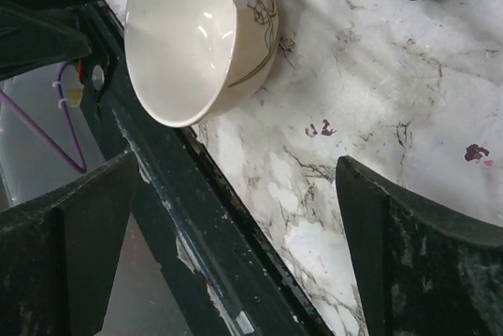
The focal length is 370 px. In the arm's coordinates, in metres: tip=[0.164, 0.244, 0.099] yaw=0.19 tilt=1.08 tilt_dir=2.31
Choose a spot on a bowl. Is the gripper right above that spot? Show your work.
Bowl: pixel (203, 41)
Where the gripper would land: (347, 147)
Offset right in the image ≈ -0.116 m
Offset up in the image ≈ 0.076 m
Image right, in the arm's axes = (cos(yaw), sin(yaw)) = (cos(0.19), sin(0.19)) = (0.982, 0.189)
Image up, in the arm's axes = (-sin(yaw), cos(yaw)) = (-0.189, 0.982)
Move = offset right * image right + offset up * image up = -0.116 * (0.982, 0.189) + 0.076 * (-0.189, 0.982) = (-0.128, 0.053) m
New position = tip + move = (0.164, 0.244) + (-0.128, 0.053) = (0.036, 0.297) m
Distance to move = sqrt((-0.128)^2 + 0.053^2) = 0.139 m
Lined up (within 0.02 m)? 0.139 >= 0.02, so no
